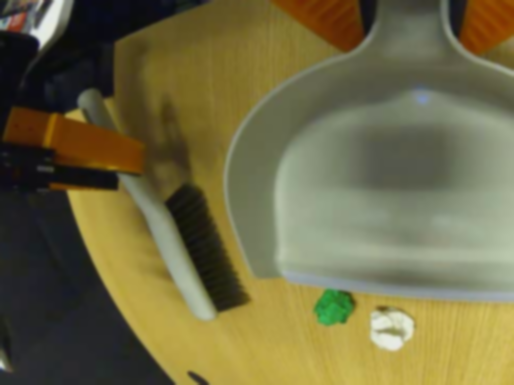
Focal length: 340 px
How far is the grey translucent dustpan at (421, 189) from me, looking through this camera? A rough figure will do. 14 centimetres
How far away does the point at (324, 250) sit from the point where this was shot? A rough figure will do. 17 centimetres
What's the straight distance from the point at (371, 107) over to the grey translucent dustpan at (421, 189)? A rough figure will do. 5 centimetres
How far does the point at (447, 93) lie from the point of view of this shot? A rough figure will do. 12 centimetres
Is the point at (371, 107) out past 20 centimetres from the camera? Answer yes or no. no
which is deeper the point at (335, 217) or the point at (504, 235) the point at (335, 217)
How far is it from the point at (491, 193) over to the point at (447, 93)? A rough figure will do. 6 centimetres
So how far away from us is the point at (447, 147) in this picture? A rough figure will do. 13 centimetres
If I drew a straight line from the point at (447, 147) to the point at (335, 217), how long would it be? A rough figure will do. 7 centimetres
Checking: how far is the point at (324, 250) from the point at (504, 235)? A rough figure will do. 9 centimetres
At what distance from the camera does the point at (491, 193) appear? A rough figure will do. 12 centimetres
